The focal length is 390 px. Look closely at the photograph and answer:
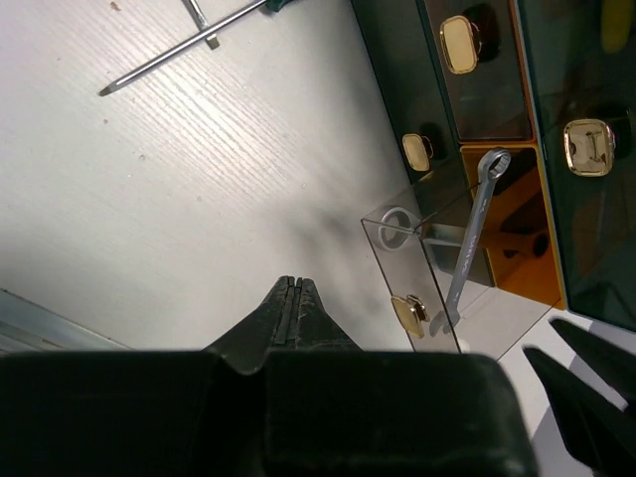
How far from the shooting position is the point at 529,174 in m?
0.350

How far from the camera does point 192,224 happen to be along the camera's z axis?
1.070 ft

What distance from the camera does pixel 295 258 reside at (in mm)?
381

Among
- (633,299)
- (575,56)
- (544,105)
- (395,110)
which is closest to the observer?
(575,56)

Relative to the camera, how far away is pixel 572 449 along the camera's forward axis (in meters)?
0.246

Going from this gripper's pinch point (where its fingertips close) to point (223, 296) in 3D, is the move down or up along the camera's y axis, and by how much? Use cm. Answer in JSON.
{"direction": "down", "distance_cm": 3.2}

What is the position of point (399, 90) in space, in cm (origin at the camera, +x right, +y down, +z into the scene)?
(8.4, -14.3, 36.6)

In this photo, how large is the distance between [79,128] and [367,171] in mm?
258

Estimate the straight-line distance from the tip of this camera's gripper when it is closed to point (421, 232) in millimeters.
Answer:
140

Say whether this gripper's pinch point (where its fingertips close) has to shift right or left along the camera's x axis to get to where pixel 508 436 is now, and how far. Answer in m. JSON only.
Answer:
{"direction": "right", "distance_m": 0.021}

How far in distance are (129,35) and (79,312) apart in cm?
20.9

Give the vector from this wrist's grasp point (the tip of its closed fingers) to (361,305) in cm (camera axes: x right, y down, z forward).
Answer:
(6.2, 5.3, 28.4)

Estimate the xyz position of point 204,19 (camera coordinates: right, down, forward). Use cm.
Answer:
(-8.2, -17.1, 29.7)

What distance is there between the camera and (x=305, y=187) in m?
0.372

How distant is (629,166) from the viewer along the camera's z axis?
9.62 inches

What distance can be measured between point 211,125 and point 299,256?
0.145 m

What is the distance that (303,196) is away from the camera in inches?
14.69

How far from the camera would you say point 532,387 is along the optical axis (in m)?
0.652

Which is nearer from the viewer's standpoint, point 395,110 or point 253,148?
point 253,148

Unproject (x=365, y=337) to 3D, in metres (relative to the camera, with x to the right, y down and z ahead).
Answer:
(0.062, 0.108, 0.446)

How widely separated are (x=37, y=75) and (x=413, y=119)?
304 millimetres

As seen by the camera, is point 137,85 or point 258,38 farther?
point 258,38

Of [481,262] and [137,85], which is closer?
[137,85]

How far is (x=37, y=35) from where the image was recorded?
253mm

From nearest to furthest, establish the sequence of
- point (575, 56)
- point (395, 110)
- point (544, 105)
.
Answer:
1. point (575, 56)
2. point (544, 105)
3. point (395, 110)

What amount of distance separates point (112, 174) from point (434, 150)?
281mm

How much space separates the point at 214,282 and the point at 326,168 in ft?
0.496
